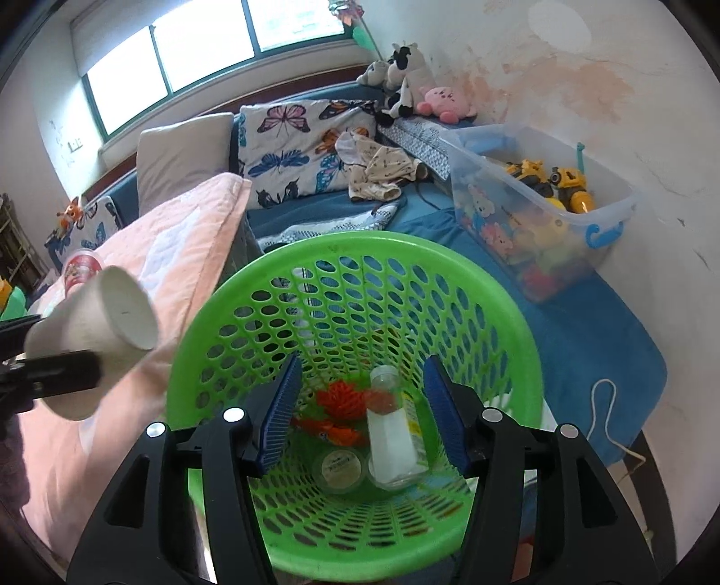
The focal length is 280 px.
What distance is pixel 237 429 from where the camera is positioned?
6.8cm

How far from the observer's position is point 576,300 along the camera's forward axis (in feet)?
1.576

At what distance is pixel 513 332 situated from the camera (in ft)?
0.569

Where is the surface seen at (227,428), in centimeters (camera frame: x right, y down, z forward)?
(-3.9, 4.0, 6.7)

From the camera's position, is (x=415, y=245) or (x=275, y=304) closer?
(x=415, y=245)

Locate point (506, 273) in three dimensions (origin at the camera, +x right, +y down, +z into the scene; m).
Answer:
(0.324, -0.038, 0.567)

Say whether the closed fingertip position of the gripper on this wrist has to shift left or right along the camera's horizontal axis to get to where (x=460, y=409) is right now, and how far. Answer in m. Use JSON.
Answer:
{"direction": "right", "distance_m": 0.031}

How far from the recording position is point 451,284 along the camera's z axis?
231 mm

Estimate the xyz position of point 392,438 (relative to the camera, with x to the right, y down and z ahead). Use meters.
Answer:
(0.034, 0.167, 0.278)

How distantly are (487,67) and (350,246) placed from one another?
2.830ft

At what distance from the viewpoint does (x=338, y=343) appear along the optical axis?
343mm

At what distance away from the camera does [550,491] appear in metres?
0.046

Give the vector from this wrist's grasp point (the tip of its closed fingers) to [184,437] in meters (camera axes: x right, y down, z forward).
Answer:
(-0.058, 0.010, -0.063)

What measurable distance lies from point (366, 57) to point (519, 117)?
4.526 feet

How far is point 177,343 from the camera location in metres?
0.206

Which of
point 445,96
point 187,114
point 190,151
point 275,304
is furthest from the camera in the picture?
point 187,114

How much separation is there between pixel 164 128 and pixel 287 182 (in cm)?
70.2

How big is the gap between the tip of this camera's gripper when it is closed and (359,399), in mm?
244

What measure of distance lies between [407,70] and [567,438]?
119.8 cm

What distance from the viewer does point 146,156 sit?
855 mm

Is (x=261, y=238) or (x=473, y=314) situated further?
(x=261, y=238)

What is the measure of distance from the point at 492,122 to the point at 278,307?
0.910 metres

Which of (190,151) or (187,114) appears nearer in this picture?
(190,151)

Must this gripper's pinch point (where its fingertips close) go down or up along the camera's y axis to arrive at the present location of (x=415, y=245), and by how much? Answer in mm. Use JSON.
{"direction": "up", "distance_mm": 76}

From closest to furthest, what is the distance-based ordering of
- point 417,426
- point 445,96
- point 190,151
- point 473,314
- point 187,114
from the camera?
point 473,314
point 417,426
point 445,96
point 190,151
point 187,114

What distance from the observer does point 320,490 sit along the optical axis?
26.3 cm

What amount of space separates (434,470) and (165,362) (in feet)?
0.983
